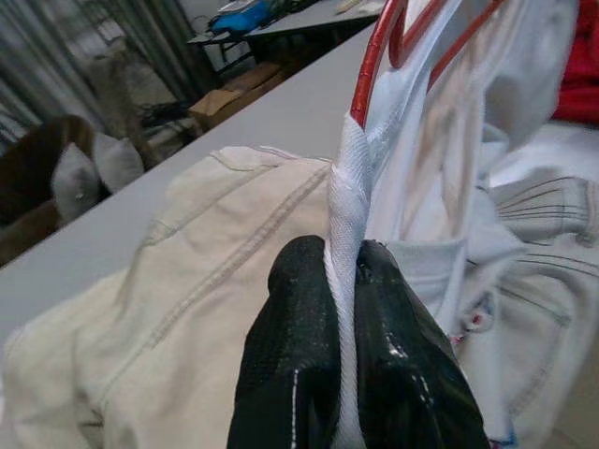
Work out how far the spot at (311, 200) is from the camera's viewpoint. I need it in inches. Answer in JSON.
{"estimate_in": 12.7}
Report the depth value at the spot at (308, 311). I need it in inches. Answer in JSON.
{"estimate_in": 2.5}
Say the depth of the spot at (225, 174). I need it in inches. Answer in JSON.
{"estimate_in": 16.7}
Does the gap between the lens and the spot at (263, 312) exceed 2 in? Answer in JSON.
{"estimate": true}
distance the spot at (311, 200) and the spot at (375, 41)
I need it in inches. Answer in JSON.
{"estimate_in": 9.1}
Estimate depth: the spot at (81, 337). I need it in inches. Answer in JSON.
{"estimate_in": 11.9}
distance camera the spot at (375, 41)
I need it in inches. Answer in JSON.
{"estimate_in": 3.7}
